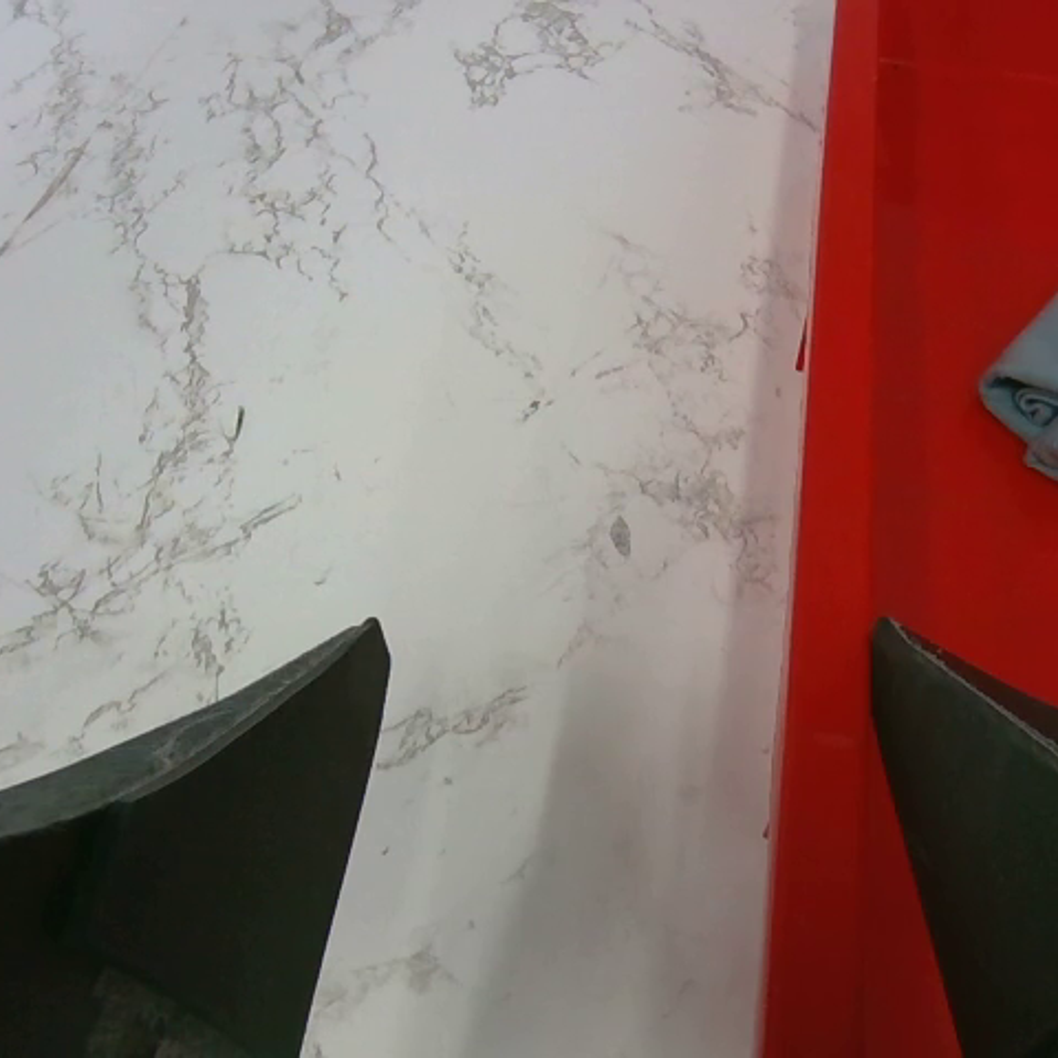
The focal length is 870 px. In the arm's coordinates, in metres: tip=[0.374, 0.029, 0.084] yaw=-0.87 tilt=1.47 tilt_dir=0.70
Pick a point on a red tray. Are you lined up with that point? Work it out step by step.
Red tray: at (1008, 131)
Where the gripper would land, going straight down: (617, 791)
Offset right in the image ≈ 0.161 m
Offset up in the image ≈ 0.271 m
Image right, in the arm's axes = (cos(yaw), sin(yaw)) = (cos(-0.87), sin(-0.87)) = (0.645, -0.764)
Image up, in the arm's axes = (-sin(yaw), cos(yaw)) = (0.764, 0.645)
Move = offset right × image right + offset up × image up = 0.161 × (0.645, -0.764) + 0.271 × (0.764, 0.645) = (0.311, 0.052) m
Goal = tip + move = (0.374, 0.029) + (0.311, 0.052) = (0.685, 0.081) m
Distance to move = √(0.311² + 0.052²) = 0.315 m
Lined up (within 0.02 m)? 0.315 ≥ 0.02, so no
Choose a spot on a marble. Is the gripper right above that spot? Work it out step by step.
Marble: at (347, 309)
Where the gripper would land, going straight down: (617, 791)
Offset right in the image ≈ -0.094 m
Offset up in the image ≈ 0.163 m
Image right, in the arm's axes = (cos(yaw), sin(yaw)) = (cos(-0.87), sin(-0.87)) = (0.645, -0.764)
Image up, in the arm's axes = (-sin(yaw), cos(yaw)) = (0.764, 0.645)
Move = offset right × image right + offset up × image up = -0.094 × (0.645, -0.764) + 0.163 × (0.764, 0.645) = (0.064, 0.177) m
Goal = tip + move = (0.374, 0.029) + (0.064, 0.177) = (0.438, 0.206) m
Distance to move = √(0.064² + 0.177²) = 0.188 m
Lined up (within 0.02 m)? 0.188 ≥ 0.02, so no
